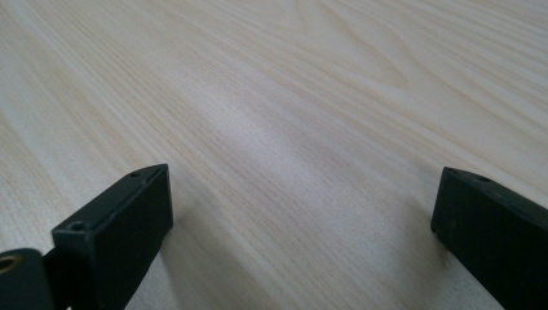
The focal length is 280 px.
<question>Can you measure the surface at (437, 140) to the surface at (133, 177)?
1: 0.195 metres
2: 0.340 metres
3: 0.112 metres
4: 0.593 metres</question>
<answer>3</answer>
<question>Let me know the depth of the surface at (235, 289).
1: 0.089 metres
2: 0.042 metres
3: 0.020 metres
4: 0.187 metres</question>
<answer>1</answer>
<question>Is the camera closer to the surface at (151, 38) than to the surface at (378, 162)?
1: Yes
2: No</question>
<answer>2</answer>
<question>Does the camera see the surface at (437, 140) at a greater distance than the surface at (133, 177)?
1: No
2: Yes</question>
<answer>2</answer>
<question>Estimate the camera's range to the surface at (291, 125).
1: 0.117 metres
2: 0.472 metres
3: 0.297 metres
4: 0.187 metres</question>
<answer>1</answer>
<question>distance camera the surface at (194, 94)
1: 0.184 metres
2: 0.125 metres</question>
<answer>2</answer>
